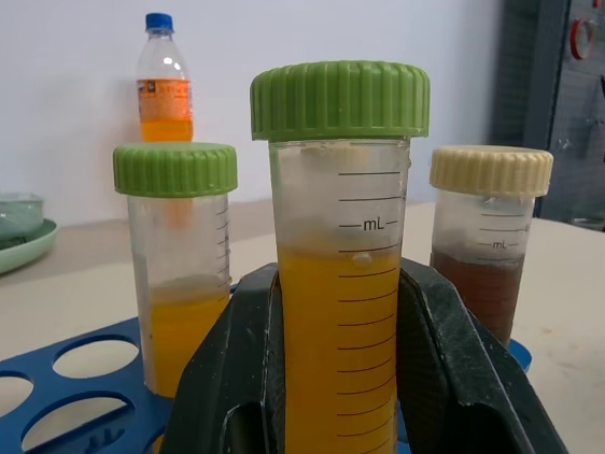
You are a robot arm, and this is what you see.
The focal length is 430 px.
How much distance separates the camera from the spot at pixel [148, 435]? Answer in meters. 0.119 meters
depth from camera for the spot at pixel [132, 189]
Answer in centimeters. 12.2 centimeters
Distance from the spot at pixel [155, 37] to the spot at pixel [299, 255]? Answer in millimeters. 505 millimeters
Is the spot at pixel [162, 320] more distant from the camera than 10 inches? no
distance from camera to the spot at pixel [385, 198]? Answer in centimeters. 7.8 centimeters
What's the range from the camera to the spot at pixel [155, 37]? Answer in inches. 19.5 inches
